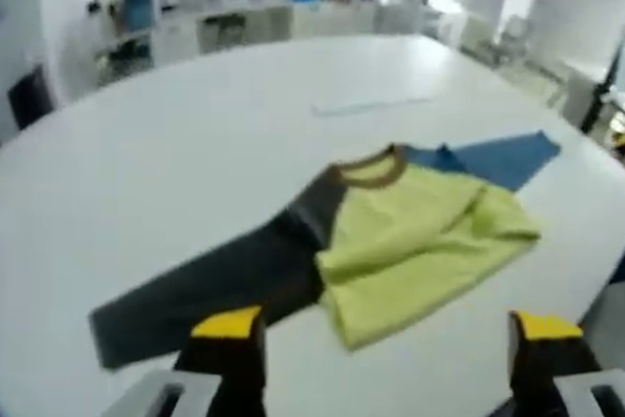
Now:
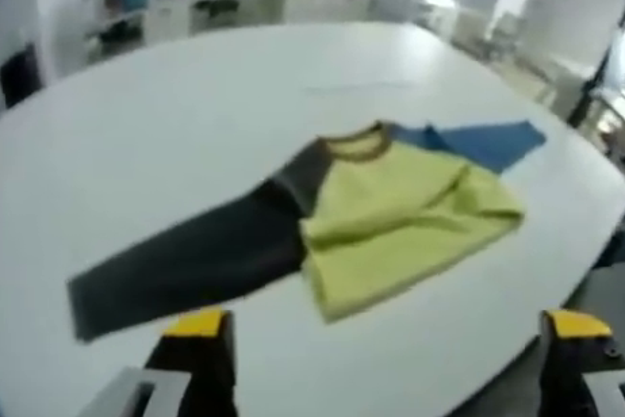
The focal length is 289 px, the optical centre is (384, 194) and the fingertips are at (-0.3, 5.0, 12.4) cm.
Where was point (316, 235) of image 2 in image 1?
[333, 267]
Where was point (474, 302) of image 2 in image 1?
[491, 326]
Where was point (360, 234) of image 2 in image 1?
[377, 264]
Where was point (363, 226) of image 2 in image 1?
[380, 255]
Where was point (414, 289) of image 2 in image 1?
[432, 315]
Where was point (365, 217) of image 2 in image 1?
[382, 245]
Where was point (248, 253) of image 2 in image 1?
[268, 286]
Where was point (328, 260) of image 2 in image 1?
[346, 291]
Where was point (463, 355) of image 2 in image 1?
[480, 378]
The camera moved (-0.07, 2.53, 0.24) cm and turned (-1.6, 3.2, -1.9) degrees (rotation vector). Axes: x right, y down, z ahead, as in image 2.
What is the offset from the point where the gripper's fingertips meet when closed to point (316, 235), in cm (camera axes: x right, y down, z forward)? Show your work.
In image 1: (333, 267)
Lens distortion: too large to triangulate
Estimated depth ≈ 29.6 cm
Right of the camera ≈ -7.2 cm
Down from the camera ≈ 4.3 cm
From the fingertips = (right, down, depth) - fingertips = (-7.2, 4.3, 29.6) - (-0.3, 5.0, 12.4) = (-6.9, -0.7, 17.2) cm
Between the fingers? no
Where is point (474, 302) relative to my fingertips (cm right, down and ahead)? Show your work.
In image 1: (491, 326)
Lens distortion: too large to triangulate
Estimated depth ≈ 30.3 cm
Right of the camera ≈ 10.2 cm
Down from the camera ≈ 12.4 cm
From the fingertips = (right, down, depth) - fingertips = (10.2, 12.4, 30.3) - (-0.3, 5.0, 12.4) = (10.5, 7.4, 17.9) cm
Between the fingers? no
